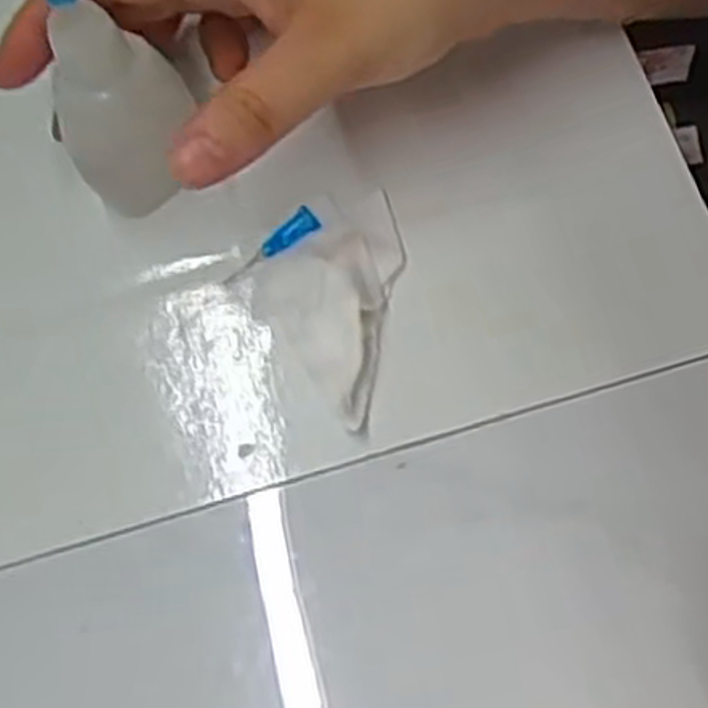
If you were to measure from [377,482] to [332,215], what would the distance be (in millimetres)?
77

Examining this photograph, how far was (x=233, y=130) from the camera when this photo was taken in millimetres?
269

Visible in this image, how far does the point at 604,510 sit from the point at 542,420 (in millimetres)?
28

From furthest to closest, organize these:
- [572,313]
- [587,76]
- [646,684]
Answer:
[587,76] → [572,313] → [646,684]

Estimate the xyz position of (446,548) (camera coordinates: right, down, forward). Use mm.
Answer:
(23, 47, 273)

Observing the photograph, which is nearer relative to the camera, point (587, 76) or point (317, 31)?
point (317, 31)

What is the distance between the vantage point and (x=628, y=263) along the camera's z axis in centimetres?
29.8

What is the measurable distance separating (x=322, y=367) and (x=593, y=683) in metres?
0.101

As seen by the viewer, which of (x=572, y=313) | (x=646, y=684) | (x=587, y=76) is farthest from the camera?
(x=587, y=76)

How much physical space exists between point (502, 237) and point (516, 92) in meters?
0.052

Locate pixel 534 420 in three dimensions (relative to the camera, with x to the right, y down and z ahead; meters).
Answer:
(0.046, 0.017, 0.282)

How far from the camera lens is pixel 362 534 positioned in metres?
0.275

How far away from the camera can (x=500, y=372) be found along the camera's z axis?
28.9 centimetres

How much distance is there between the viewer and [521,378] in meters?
0.287

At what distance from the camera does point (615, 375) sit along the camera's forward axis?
284mm

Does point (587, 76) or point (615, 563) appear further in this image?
point (587, 76)

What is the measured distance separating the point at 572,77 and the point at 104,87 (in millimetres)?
137

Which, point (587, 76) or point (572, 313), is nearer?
point (572, 313)

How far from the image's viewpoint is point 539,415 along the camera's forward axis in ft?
0.926

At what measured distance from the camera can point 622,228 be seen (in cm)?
30.3

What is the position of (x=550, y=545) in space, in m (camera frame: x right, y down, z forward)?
(0.048, 0.047, 0.269)

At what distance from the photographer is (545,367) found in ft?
0.942

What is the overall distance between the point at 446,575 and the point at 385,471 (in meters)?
0.030
